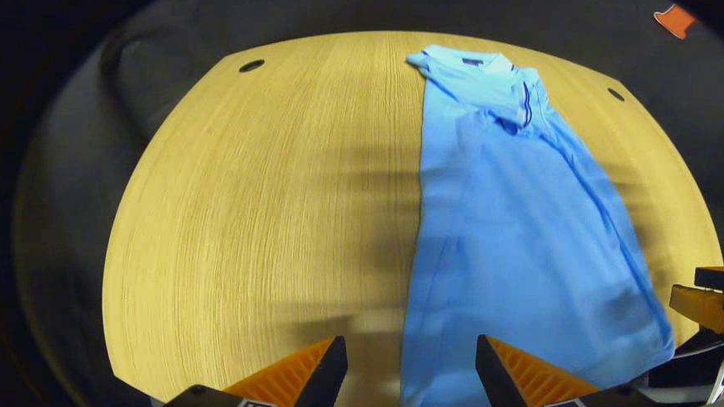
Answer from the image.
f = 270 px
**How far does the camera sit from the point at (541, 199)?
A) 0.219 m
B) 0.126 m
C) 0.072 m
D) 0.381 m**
A

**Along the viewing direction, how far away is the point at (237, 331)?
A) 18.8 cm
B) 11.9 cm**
A

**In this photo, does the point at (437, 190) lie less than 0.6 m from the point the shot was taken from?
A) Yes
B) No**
A

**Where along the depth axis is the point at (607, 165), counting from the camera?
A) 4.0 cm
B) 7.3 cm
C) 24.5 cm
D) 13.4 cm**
C

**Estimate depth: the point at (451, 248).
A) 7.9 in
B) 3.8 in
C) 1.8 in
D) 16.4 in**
A

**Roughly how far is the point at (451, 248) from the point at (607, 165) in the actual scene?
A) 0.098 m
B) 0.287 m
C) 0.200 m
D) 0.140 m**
B

